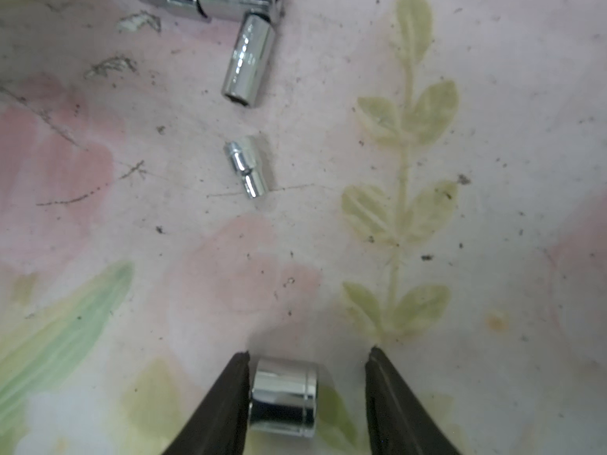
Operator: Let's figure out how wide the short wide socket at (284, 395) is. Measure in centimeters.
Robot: 2.2
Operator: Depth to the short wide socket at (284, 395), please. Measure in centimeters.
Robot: 8.7
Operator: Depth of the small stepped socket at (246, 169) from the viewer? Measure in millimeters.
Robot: 95
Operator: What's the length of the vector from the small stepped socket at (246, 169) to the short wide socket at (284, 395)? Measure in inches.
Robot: 2.9
